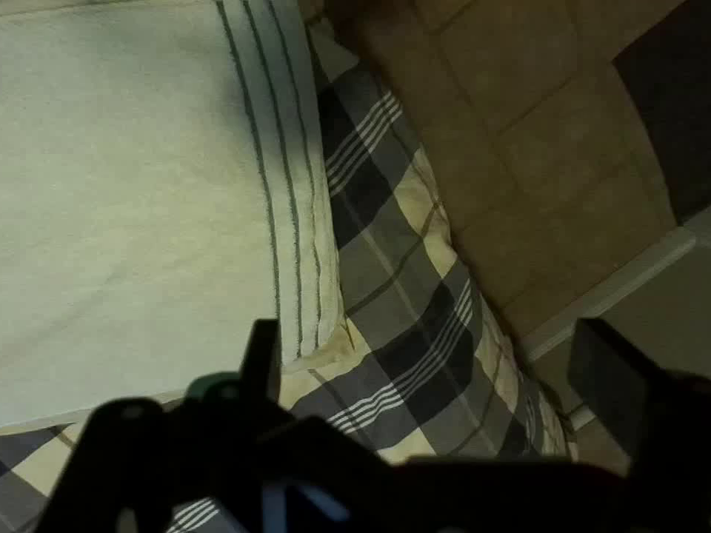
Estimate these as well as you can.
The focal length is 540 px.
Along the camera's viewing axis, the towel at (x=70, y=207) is 475mm out.
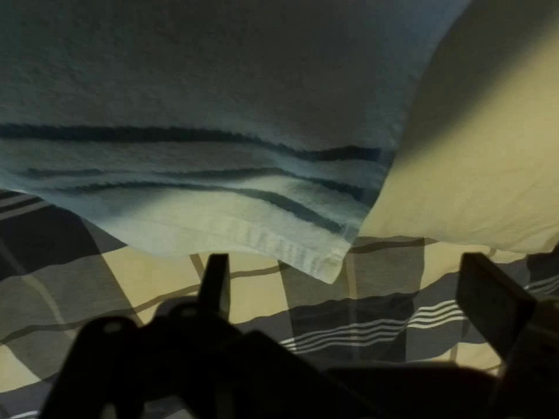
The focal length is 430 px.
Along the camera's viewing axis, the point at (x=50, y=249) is 367mm out.
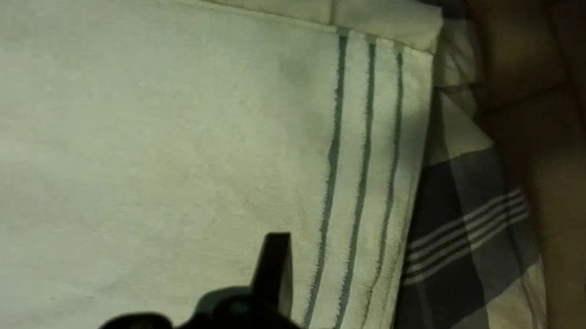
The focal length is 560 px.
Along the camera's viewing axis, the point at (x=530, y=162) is 1066mm out.
